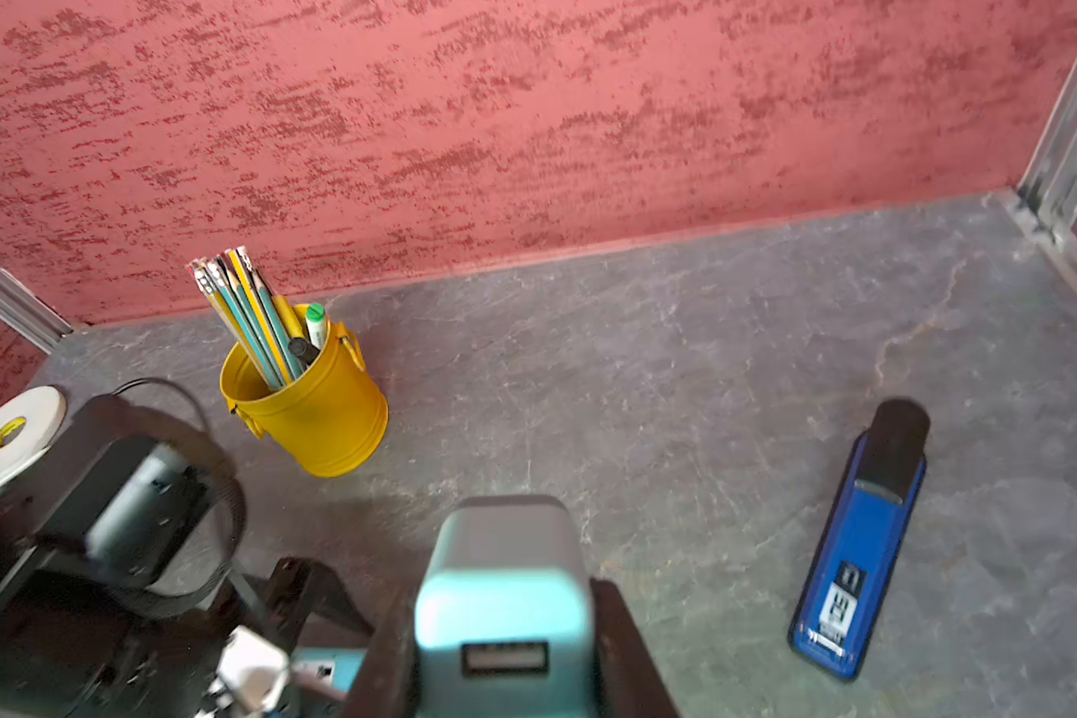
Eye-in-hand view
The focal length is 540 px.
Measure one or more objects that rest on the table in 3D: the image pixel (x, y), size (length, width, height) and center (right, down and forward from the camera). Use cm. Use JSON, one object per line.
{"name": "blue stapler", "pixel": [833, 622], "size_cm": [14.5, 3.5, 5.8], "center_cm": [19.1, 9.5, 34.0]}

